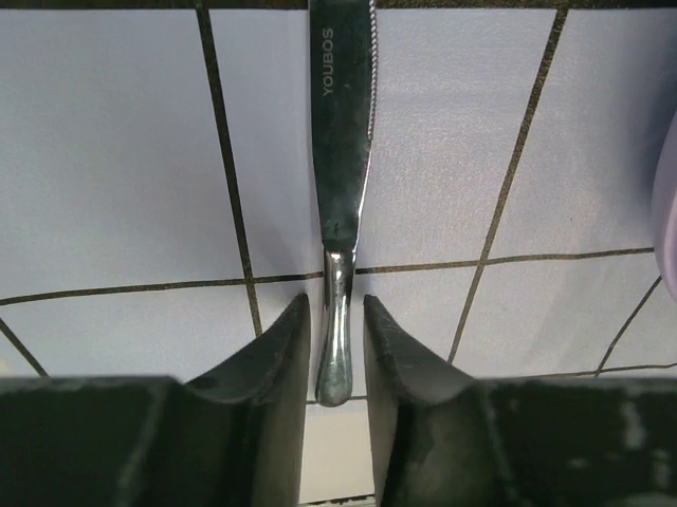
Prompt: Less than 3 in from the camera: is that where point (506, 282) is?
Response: No.

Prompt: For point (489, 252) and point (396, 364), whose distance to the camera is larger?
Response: Point (489, 252).

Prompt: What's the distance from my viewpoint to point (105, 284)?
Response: Roughly 5.2 in.

